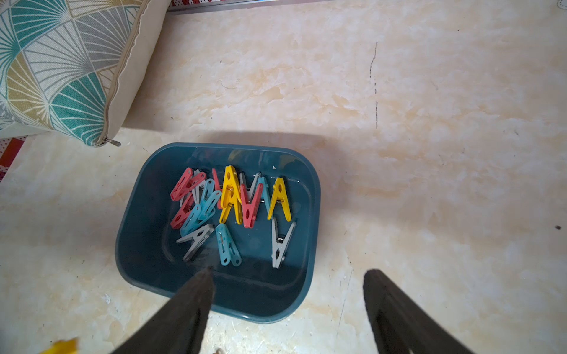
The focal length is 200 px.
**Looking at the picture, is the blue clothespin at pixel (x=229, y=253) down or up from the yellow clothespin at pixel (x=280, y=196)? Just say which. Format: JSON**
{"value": "down"}

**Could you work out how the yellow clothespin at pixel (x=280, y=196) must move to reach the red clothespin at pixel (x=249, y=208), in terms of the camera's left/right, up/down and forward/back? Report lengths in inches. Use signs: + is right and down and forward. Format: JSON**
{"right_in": -1.6, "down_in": 0.6, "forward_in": -0.3}

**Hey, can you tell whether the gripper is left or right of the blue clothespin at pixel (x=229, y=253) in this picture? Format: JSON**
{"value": "right"}

